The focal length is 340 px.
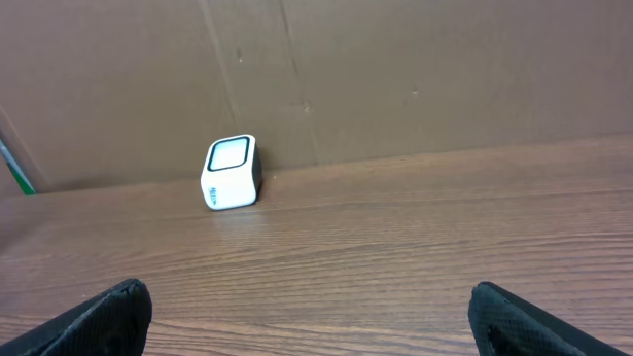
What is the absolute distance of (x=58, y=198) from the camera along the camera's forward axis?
811 millimetres

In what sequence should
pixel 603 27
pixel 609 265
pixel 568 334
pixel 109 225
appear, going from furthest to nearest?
1. pixel 109 225
2. pixel 603 27
3. pixel 609 265
4. pixel 568 334

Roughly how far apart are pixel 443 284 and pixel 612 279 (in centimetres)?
14.1

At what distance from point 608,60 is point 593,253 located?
334 millimetres

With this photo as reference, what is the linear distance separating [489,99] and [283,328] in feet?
1.55

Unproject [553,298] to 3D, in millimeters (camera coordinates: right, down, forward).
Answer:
(204, 104, 289)

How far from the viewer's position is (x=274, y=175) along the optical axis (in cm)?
65.8

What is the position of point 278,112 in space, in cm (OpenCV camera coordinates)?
(-7.2, -12.4, 63.2)

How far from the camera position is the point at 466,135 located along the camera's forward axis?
0.58 meters

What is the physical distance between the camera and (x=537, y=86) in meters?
0.52

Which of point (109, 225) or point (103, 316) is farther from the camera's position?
point (109, 225)

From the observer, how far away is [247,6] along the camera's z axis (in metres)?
0.56

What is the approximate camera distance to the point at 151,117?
701 mm

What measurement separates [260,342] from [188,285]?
14.2 centimetres

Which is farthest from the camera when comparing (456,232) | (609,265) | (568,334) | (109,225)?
(109,225)

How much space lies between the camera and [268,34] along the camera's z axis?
0.57m

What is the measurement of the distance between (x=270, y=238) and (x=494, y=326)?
39.5cm

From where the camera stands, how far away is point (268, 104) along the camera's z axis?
628 mm

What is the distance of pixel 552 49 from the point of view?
495mm

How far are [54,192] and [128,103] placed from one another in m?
0.38

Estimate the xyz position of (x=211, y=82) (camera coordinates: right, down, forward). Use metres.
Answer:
(-0.201, -0.182, 0.632)

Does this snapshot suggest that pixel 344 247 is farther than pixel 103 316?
Yes

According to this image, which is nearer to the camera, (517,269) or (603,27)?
(517,269)
